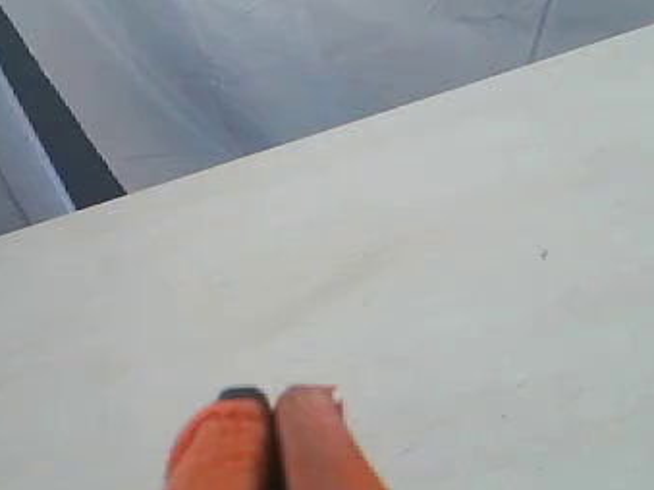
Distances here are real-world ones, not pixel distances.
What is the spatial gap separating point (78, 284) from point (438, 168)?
0.831ft

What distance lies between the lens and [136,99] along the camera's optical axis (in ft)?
2.942

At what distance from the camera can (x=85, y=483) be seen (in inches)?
17.92

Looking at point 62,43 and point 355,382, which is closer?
point 355,382

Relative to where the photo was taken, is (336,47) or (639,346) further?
(336,47)

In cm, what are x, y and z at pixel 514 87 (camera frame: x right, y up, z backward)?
(13.2, 11.1, -67.8)

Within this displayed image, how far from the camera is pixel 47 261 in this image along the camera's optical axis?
27.06 inches

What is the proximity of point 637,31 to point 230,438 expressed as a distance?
0.656m

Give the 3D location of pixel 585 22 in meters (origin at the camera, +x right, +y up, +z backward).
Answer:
(0.228, 0.198, -0.852)

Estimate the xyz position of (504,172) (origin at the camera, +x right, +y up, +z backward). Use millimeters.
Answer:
(106, 44, -578)

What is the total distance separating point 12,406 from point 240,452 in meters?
0.473

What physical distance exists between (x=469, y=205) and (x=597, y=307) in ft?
0.429

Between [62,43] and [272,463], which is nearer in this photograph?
[272,463]

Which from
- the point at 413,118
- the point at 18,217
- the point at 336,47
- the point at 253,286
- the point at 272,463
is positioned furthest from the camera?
the point at 18,217

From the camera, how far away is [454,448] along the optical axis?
39.7cm

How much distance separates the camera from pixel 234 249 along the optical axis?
1.989 feet

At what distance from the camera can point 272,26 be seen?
2.771ft

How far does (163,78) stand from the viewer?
88.5 cm

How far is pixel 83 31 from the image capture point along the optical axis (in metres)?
0.862

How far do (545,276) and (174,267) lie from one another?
0.247m

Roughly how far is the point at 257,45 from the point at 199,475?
0.791m

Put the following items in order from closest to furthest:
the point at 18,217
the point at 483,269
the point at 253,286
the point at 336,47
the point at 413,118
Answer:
the point at 483,269
the point at 253,286
the point at 413,118
the point at 336,47
the point at 18,217

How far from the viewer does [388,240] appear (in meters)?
0.554
